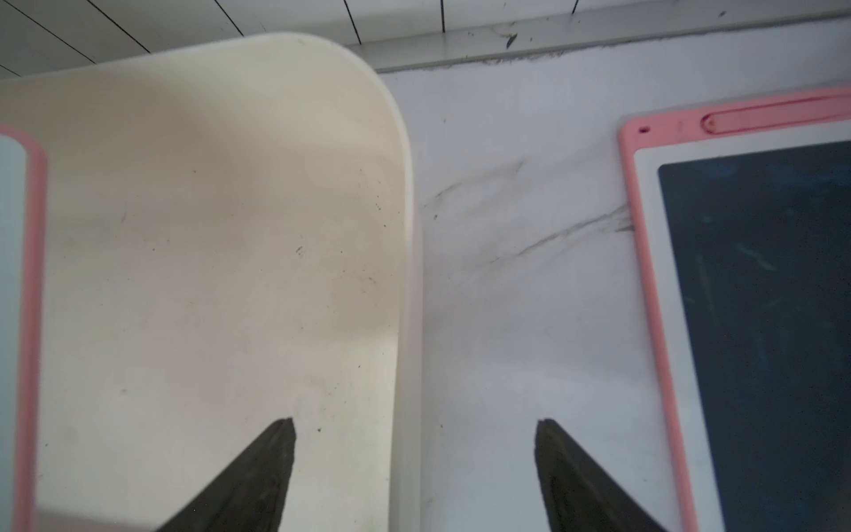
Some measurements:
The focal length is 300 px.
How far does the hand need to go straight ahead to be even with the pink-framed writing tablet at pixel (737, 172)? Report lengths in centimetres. 7
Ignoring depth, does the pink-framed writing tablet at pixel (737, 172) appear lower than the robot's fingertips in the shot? no
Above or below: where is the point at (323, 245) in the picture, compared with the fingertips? above
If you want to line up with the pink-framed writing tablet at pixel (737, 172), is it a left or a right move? right
